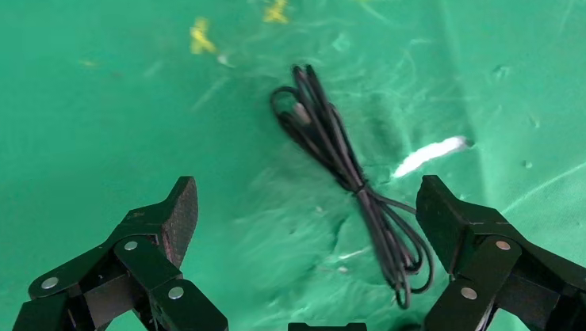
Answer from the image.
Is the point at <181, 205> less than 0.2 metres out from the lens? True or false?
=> True.
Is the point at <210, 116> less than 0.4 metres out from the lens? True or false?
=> True.
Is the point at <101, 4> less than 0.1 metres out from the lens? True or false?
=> False.
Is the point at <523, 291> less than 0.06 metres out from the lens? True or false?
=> False.
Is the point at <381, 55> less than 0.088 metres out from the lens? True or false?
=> False.
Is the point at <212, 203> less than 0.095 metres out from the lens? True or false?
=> False.
